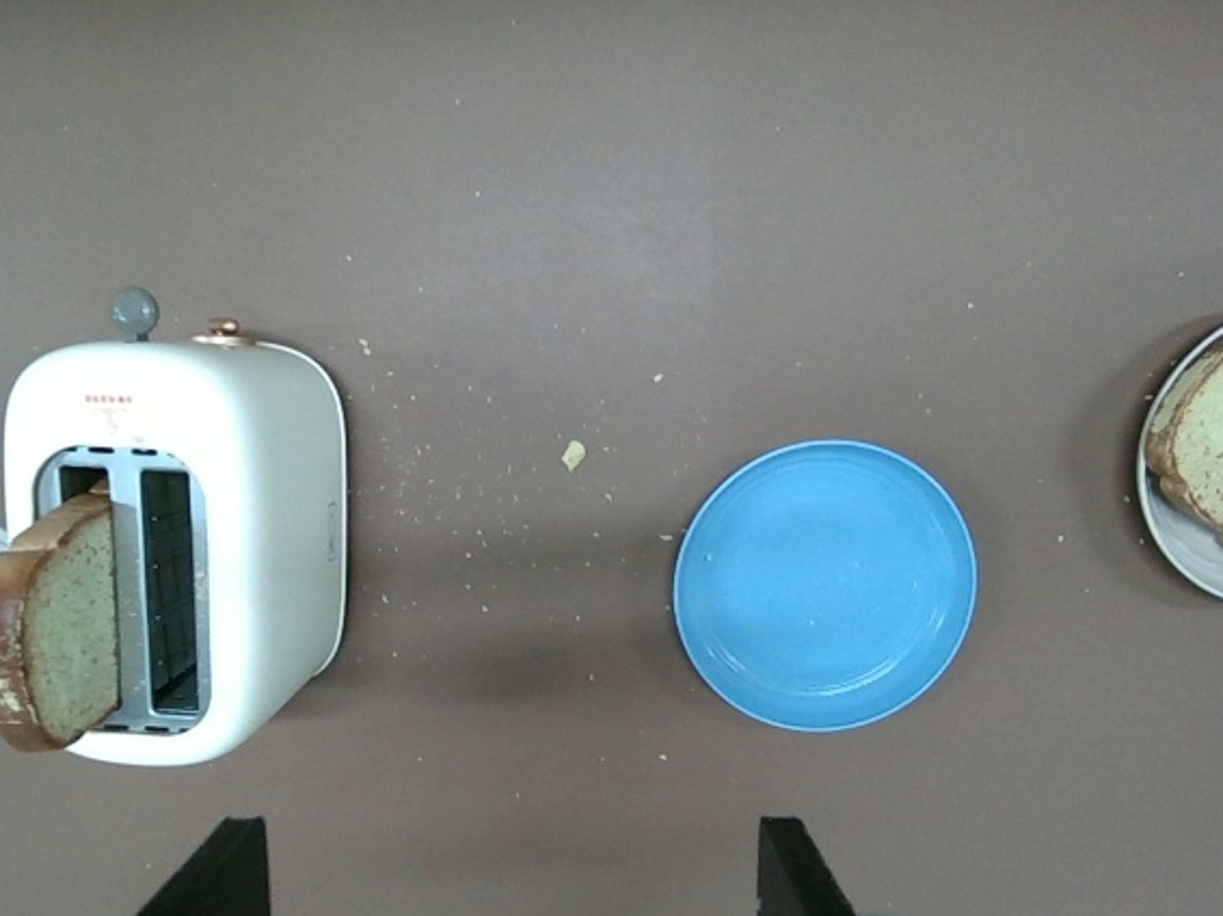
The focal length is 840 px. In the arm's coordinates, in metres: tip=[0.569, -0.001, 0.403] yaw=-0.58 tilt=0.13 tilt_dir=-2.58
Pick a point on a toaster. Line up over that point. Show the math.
Toaster: at (249, 508)
Where the gripper would land: (585, 486)
Offset right in the picture ≈ -0.164 m
Offset up in the picture ≈ 0.017 m, ignoring height (the point only appears below the landing spot because of the viewpoint)
Picture right, in the arm's axes = (cos(yaw), sin(yaw)) = (cos(-0.58), sin(-0.58)) = (0.836, -0.548)
Picture up, in the arm's axes = (-sin(yaw), cos(yaw)) = (0.548, 0.836)
Move = offset right * picture right + offset up * picture up = -0.164 * (0.836, -0.548) + 0.017 * (0.548, 0.836) = (-0.128, 0.104) m
Goal = tip + move = (0.569, -0.001) + (-0.128, 0.104) = (0.441, 0.103) m
Length of the move = sqrt((-0.128)^2 + 0.104^2) = 0.165 m
Lined up before the move (within 0.02 m)? 0.165 >= 0.02, so no
